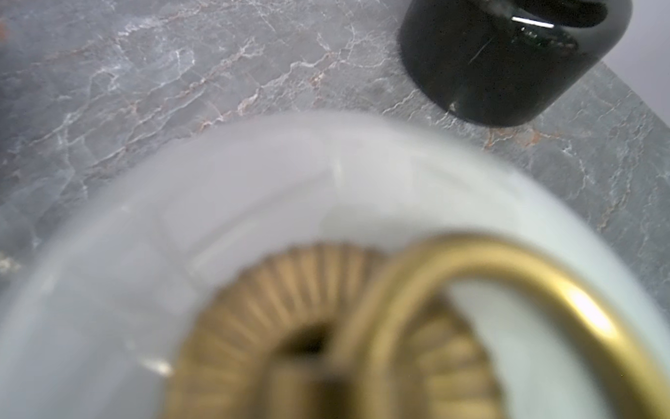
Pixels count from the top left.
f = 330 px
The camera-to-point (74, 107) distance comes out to 13 cm.
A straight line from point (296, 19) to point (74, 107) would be 11 cm long.
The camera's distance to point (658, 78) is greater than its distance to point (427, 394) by 13 cm.
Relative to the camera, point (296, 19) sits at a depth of 18 cm.
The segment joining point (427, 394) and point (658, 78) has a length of 25 cm.
